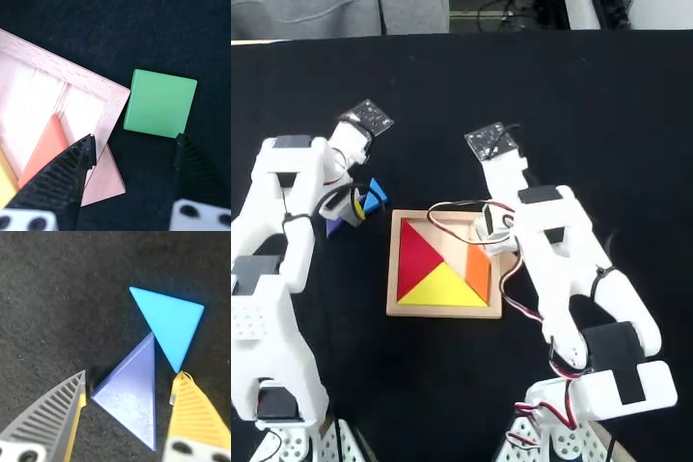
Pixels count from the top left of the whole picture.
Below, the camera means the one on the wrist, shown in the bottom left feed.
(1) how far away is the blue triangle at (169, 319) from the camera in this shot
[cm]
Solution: It's 9.7 centimeters away.
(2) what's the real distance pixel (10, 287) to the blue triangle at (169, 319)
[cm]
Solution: Roughly 7.8 centimeters.
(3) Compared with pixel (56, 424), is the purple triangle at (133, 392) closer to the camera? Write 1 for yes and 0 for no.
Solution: 0
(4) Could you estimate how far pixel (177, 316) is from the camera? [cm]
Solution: 9.6 centimeters, roughly.
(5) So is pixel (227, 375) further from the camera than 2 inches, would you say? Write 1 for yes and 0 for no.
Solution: 1
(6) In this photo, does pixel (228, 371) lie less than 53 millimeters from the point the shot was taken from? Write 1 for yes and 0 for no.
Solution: 0
